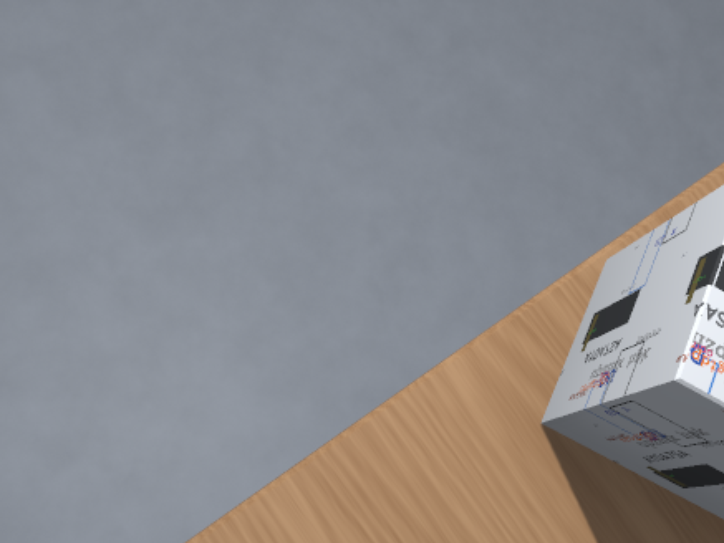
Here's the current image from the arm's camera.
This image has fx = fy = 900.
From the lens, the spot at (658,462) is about 0.27 m away.
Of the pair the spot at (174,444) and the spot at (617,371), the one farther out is the spot at (174,444).
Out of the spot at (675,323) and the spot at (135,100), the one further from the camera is the spot at (135,100).
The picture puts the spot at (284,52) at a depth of 1.27 m.
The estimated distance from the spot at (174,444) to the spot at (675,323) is 0.93 m.
